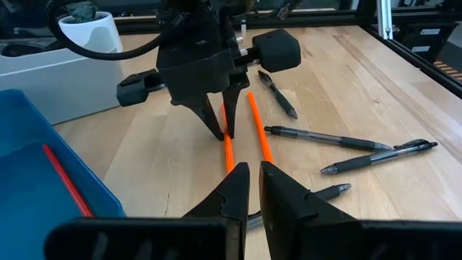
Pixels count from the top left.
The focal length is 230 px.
How far are the pincers' tips from the red pencil at (84, 208), in centimeters? Just the number. 18.3
tcp to the blue tray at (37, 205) along the approach axis, how far
Give it in centimeters. Just the number. 8.5
State the lateral offset of the black pen at (419, 145) with respect to the gripper tips. Give it in centimeters. Just the number. Positive means right. +19.4
in gripper frame, up/down to the blue tray, in centimeters? Just the number. Use signs: + is down. +8.4
